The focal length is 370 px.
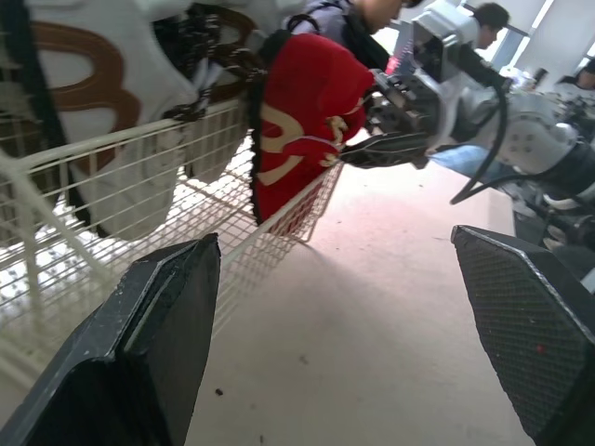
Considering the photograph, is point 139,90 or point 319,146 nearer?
point 139,90

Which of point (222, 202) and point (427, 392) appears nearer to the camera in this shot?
point (427, 392)

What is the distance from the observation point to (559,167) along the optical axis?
12.84 inches

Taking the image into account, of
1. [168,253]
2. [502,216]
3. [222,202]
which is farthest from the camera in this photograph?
[502,216]

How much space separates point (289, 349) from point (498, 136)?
245mm

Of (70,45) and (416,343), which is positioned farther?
(416,343)

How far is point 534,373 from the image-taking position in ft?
0.220

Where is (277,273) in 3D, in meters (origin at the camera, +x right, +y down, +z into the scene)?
(-0.019, 0.050, 0.320)

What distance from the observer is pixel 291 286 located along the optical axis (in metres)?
0.312

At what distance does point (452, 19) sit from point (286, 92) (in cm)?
13.3

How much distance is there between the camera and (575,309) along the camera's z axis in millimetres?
60

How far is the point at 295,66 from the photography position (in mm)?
224

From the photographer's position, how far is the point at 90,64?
5.27 inches

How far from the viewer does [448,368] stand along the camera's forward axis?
288mm

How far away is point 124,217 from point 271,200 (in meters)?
0.112

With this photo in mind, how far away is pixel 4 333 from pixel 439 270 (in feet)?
1.229

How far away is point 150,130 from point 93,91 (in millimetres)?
31

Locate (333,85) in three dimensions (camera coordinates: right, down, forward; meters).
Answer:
(0.021, -0.081, 0.228)

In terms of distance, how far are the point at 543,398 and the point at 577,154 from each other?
335 millimetres

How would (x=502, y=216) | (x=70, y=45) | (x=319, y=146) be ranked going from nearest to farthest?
(x=70, y=45) → (x=319, y=146) → (x=502, y=216)

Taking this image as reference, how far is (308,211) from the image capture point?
0.329 metres

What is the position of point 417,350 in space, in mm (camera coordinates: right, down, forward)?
(96, 110, 295)

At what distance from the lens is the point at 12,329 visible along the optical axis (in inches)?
7.75
